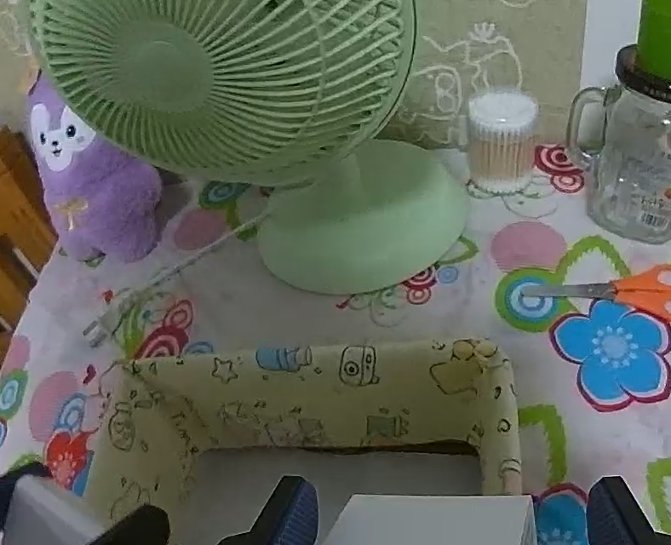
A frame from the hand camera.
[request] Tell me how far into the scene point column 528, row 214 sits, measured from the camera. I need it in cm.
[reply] 40.2
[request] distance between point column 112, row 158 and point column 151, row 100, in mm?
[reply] 217
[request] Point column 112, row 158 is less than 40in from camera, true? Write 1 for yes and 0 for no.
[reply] 1
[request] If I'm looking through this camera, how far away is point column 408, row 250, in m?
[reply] 0.386
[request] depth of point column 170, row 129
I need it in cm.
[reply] 25.5
